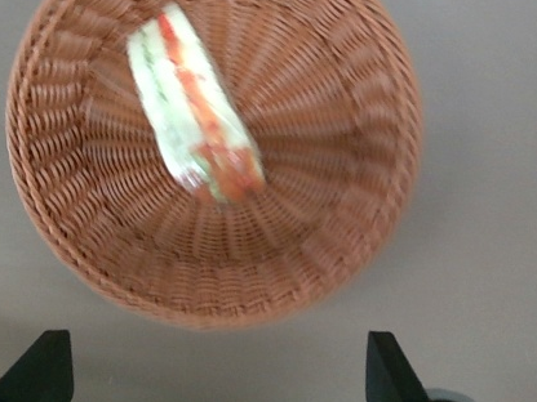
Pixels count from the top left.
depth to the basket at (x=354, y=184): 396 mm
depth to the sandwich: 297 mm
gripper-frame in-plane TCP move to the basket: right by 88 mm and up by 8 mm
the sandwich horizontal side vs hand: left
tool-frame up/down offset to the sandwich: up by 71 mm
